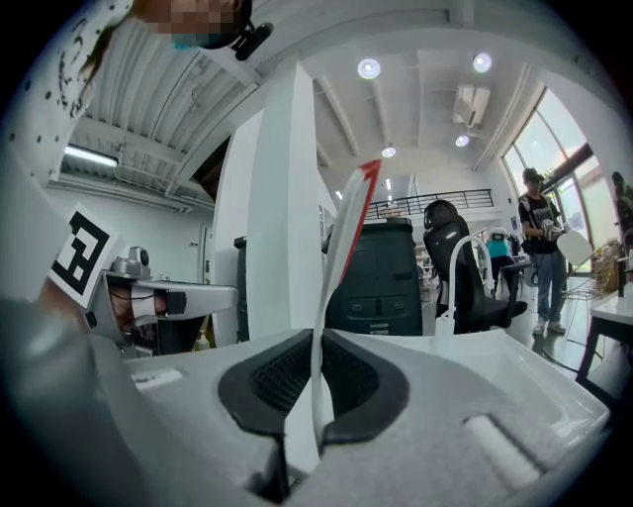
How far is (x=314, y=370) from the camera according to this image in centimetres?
9.6

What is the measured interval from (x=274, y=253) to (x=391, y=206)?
6.312 metres

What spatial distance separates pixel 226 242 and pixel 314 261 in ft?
3.110

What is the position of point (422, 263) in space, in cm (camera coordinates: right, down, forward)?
(351.5, 35.2, 439.6)

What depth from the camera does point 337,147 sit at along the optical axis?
5.269m

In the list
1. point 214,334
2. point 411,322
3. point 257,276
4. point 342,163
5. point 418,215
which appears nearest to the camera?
point 257,276

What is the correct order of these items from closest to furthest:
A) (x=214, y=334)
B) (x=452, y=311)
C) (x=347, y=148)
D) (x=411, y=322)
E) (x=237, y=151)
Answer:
(x=452, y=311), (x=411, y=322), (x=214, y=334), (x=237, y=151), (x=347, y=148)

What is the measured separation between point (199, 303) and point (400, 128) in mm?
6675

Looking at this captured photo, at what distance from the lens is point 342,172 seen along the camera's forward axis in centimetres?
616.6

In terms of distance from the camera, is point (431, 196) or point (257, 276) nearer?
point (257, 276)

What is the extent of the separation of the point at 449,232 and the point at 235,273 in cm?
156.7

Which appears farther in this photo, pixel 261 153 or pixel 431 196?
pixel 431 196

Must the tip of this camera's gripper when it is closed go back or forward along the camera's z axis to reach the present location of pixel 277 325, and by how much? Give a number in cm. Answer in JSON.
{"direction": "forward", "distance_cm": 33.3}

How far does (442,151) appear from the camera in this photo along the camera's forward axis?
423.8cm

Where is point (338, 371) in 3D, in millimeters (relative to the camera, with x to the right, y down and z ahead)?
(14, 77, 82)

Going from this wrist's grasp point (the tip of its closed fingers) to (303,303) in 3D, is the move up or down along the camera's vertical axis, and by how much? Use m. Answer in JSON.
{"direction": "down", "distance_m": 0.118}

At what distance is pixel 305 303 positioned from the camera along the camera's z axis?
50.2 cm

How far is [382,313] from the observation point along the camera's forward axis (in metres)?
0.723

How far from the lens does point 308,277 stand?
0.536 m

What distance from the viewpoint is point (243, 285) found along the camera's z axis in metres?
0.999

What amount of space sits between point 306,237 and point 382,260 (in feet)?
1.480

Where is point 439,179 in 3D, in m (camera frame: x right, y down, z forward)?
(4.743, -2.868, 4.510)

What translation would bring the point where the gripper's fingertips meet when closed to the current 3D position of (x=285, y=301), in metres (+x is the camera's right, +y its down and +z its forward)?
(-0.091, 0.093, 0.328)

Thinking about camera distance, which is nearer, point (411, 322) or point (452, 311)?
point (452, 311)

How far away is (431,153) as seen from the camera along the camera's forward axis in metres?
4.479

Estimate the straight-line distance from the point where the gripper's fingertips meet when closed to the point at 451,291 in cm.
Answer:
44.0

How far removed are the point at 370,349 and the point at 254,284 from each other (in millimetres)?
499
